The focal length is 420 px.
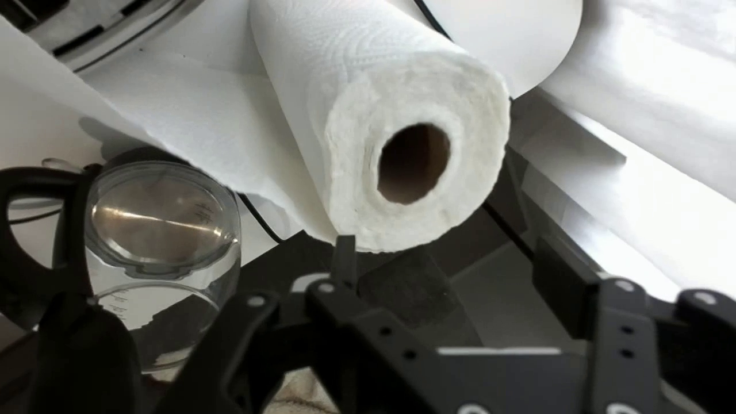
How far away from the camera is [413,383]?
0.250 ft

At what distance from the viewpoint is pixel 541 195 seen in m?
0.984

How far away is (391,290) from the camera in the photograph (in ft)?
3.651

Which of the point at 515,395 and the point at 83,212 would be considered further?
the point at 83,212

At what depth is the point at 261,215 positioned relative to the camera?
1.782 feet

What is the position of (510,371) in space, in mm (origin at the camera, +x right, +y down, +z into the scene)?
(30, 34, 90)

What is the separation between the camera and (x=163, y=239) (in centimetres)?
45.5

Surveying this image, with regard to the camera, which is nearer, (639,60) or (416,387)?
(416,387)

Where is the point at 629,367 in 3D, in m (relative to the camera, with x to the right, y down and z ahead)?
(0.050, 0.030, 0.081)

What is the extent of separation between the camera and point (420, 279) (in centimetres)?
109.9

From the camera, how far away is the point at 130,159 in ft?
1.354

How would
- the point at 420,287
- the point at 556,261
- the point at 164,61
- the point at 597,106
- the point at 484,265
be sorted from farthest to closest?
the point at 484,265 → the point at 420,287 → the point at 597,106 → the point at 164,61 → the point at 556,261

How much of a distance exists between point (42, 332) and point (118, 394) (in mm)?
87

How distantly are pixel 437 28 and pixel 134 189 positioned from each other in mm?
364

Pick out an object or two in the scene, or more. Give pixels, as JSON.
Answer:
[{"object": "paper towel roll", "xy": [357, 109]}]

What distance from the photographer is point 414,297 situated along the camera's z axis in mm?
1089

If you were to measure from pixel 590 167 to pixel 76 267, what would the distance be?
2.542ft

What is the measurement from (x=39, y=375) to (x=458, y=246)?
5.944 ft
